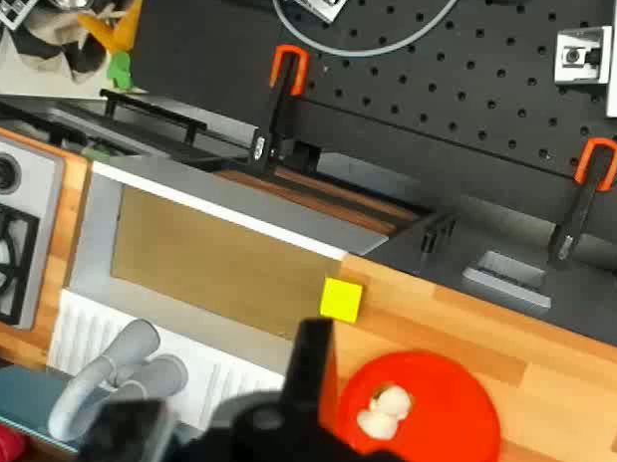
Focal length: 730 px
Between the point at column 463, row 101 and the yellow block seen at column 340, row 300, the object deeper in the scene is the yellow block seen at column 340, row 300.
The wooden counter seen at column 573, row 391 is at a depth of 72.2 cm.
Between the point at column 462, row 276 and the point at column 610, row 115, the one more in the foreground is the point at column 610, row 115.
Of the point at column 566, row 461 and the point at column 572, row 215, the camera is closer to the point at column 572, row 215.
